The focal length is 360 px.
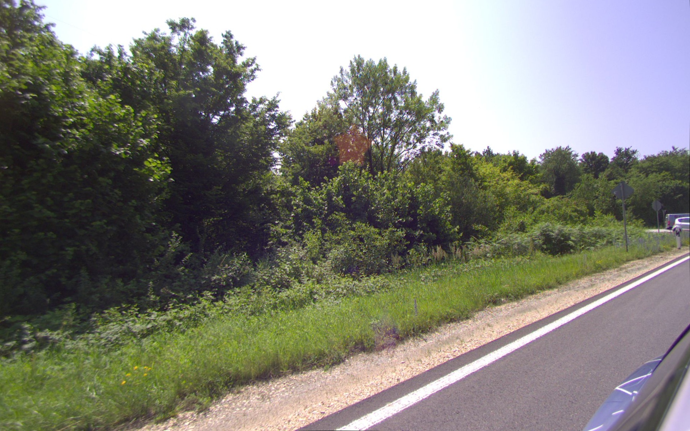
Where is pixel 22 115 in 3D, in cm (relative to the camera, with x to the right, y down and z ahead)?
(-562, -163, 631)

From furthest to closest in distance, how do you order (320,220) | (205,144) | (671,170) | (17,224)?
(671,170)
(320,220)
(205,144)
(17,224)

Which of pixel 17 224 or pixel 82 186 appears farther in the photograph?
pixel 82 186

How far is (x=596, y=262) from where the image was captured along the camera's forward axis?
10585 millimetres

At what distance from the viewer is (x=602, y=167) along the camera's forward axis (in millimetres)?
77839

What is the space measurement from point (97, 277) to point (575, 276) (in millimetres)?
10841

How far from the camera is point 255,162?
12.9 m

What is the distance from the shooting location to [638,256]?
13.0 m

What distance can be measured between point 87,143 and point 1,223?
178 centimetres

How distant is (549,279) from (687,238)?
60.8 feet

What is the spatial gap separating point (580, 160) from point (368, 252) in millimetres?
74136

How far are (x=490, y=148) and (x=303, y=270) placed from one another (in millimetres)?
68424

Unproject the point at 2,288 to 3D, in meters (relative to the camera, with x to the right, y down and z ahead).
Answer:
(-5.20, 1.14, 5.49)

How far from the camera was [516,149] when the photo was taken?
33762 millimetres

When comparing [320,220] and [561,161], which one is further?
[561,161]

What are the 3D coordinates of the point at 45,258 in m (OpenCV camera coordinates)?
(-5.11, 0.79, 6.18)

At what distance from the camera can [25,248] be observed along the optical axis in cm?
605

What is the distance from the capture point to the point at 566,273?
8903 millimetres

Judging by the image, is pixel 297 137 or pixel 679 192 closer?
pixel 297 137

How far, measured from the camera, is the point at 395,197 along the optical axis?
13874 mm

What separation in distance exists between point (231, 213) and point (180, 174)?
224 centimetres

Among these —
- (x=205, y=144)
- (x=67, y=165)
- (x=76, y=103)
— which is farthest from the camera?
(x=205, y=144)

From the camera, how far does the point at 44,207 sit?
6.27 metres
